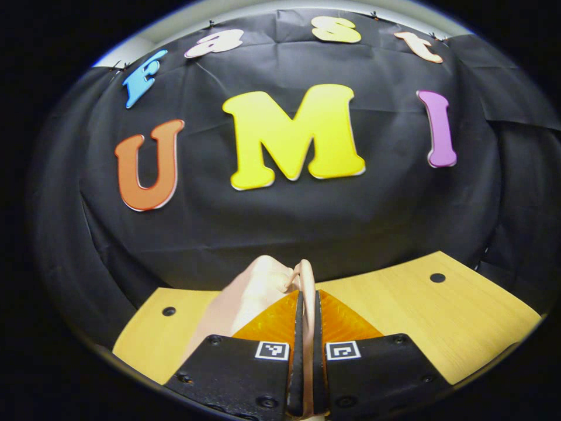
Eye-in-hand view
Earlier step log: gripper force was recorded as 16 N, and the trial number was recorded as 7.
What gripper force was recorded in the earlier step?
The recorded gripper force was 16 N.
depth of the point at (225, 127)
In mm, please.
417 mm
What is the Euclidean distance between the light wooden table at (448, 319) and the point at (356, 153), in mm?
530 mm
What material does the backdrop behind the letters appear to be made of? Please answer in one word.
Fabric
Which of these two is further from the camera: the point at (425, 89), the light wooden table at (448, 319)?
the point at (425, 89)
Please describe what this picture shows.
A wide-angle view shows a two-fingered gripper with a hand at its fingertips above a light wooden surface, facing a black cloth backdrop decorated with colourful letters.
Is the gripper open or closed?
Nearly closed, with its fingers together
